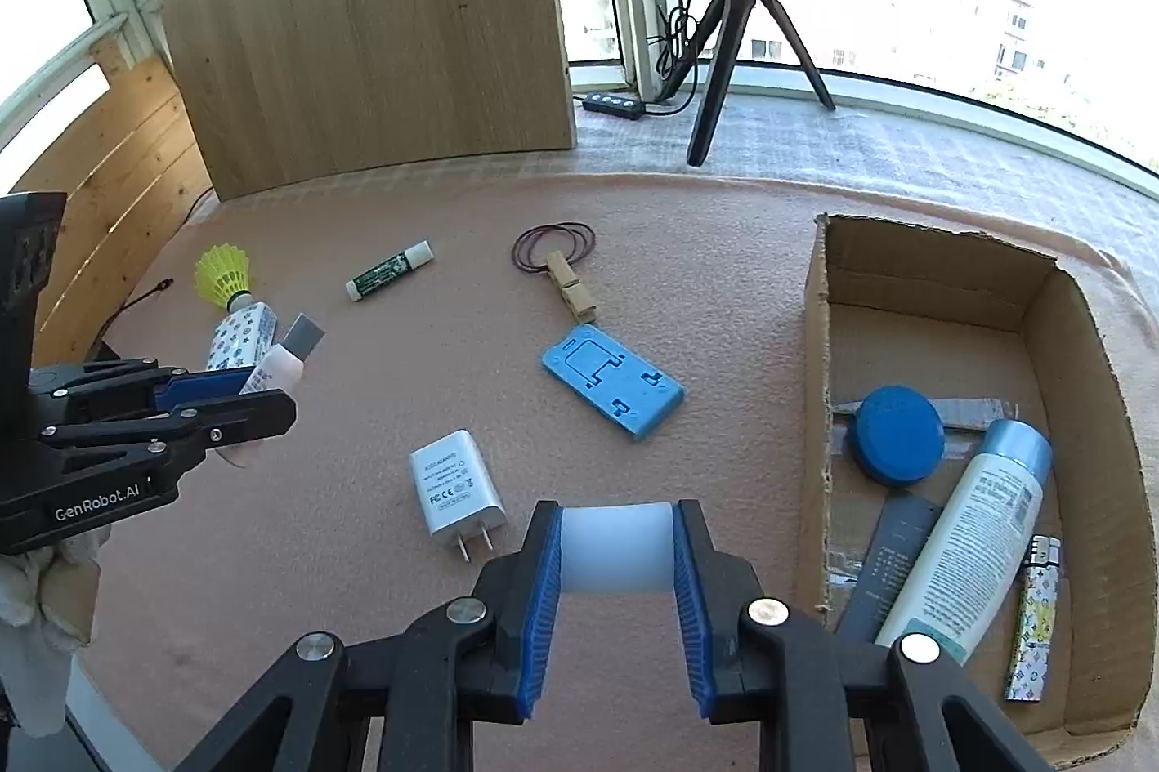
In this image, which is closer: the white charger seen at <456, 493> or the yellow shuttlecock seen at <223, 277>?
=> The white charger is the nearer one.
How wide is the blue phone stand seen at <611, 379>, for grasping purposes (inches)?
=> I'd say 1.4 in.
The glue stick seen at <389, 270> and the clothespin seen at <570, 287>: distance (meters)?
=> 0.145 m or so.
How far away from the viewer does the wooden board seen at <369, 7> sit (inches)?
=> 13.0 in, roughly.
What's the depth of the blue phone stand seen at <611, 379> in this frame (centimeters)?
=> Depth: 26.6 cm.
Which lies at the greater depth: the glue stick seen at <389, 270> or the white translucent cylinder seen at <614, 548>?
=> The glue stick, it's more distant.
